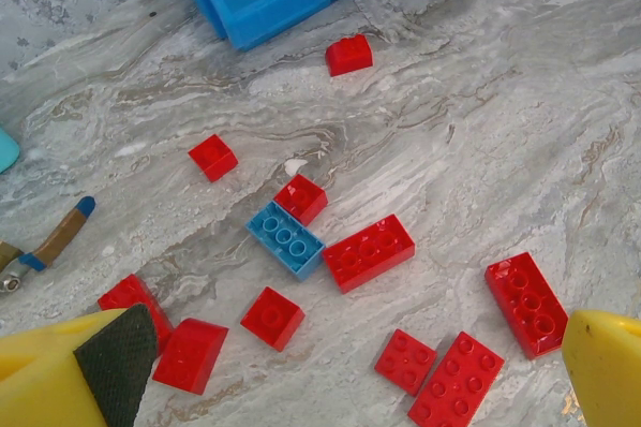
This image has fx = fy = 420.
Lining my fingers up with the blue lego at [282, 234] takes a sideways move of 5.6 cm left.
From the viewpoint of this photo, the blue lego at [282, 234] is 33.5 cm away.
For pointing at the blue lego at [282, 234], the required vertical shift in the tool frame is down.
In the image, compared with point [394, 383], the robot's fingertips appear higher.
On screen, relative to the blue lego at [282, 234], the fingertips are lower.
